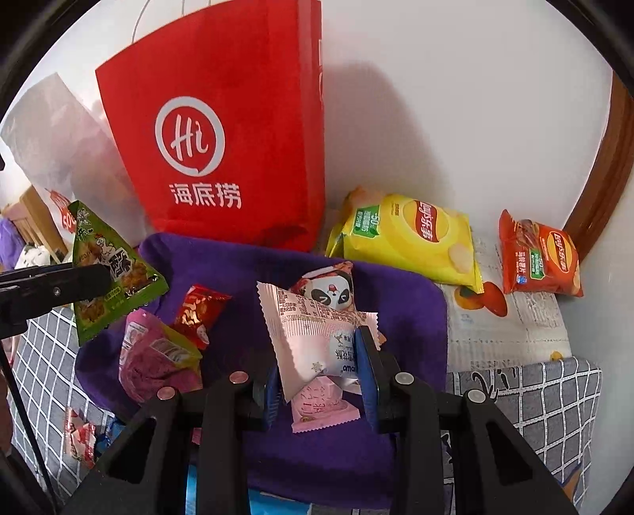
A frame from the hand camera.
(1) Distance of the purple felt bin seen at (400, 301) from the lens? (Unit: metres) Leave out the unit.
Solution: 0.220
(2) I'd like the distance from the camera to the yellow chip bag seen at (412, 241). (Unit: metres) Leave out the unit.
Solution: 0.250
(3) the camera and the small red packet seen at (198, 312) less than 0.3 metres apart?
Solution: Yes
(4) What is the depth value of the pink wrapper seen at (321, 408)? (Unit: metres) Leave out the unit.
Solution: 0.159
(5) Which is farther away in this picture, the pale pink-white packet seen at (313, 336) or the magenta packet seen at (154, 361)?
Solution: magenta packet
